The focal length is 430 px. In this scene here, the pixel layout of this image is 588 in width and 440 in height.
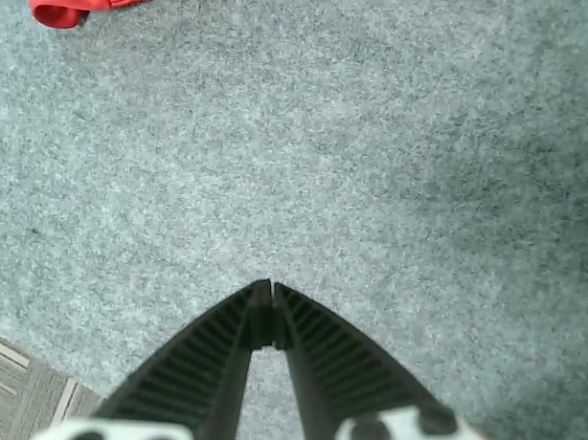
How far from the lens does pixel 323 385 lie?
8.8 cm

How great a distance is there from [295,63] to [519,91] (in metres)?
0.12

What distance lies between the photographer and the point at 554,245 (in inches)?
8.68

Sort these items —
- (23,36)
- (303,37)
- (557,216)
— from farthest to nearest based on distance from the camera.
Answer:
(23,36), (303,37), (557,216)

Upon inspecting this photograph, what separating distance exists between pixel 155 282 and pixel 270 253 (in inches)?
2.98

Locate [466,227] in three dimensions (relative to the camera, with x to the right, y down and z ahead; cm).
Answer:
(9.1, 0.4, 22.8)

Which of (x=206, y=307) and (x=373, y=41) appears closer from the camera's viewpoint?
(x=373, y=41)

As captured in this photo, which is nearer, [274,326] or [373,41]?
[274,326]

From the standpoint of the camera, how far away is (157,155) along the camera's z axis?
0.26m

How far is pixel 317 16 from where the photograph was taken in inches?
9.39

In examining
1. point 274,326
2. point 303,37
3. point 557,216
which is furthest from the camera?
point 303,37

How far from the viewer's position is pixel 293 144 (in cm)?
24.5

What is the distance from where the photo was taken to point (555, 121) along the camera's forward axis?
218 millimetres

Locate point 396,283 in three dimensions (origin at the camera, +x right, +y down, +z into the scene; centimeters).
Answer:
(5.7, 3.5, 23.7)

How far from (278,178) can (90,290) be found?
0.462 feet

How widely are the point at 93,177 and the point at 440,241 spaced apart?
0.21 meters

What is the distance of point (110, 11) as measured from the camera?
0.26 m

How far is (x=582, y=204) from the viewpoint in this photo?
21.7 cm

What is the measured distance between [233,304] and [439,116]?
16.4 centimetres

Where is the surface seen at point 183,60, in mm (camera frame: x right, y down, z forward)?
(-65, -94, 256)

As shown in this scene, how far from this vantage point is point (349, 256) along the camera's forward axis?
242 mm

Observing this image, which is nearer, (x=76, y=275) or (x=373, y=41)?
(x=373, y=41)

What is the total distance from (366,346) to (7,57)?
302 mm
